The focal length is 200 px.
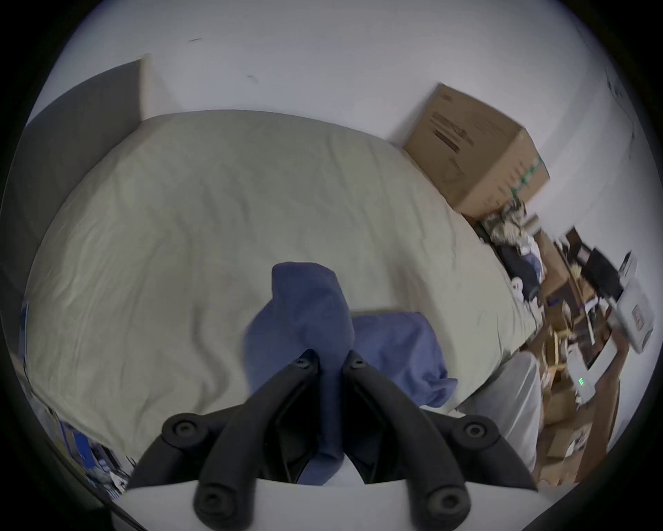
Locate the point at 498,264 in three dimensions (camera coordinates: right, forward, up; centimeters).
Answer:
(69.5, 62.5, 0.5)

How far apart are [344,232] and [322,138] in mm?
506

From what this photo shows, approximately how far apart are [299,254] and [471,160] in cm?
81.7

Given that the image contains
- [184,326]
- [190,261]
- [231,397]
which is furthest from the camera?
[190,261]

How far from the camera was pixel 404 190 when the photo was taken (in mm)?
620

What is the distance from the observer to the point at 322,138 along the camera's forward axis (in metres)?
0.663

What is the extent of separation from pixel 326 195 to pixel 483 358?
551mm

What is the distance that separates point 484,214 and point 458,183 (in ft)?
0.772

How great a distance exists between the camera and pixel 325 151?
595mm

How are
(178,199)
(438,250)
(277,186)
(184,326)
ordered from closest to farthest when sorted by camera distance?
1. (184,326)
2. (178,199)
3. (277,186)
4. (438,250)

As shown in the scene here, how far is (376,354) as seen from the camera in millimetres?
240

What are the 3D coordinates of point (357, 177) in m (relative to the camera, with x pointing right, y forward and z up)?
(0.078, 0.554, 0.271)

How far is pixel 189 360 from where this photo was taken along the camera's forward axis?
189 millimetres

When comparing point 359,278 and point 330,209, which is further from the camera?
point 330,209

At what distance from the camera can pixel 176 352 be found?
0.187 metres

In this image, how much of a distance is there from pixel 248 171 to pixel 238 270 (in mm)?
283

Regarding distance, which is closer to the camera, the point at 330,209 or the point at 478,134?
the point at 330,209

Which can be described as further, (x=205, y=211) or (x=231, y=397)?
(x=205, y=211)

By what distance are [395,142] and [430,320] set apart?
110.0 centimetres

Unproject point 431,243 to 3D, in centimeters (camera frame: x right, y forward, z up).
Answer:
(27.4, 49.2, 6.2)

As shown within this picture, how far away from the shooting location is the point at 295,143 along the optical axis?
57.3cm

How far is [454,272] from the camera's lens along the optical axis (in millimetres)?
464

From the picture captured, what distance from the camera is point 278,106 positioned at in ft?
2.389
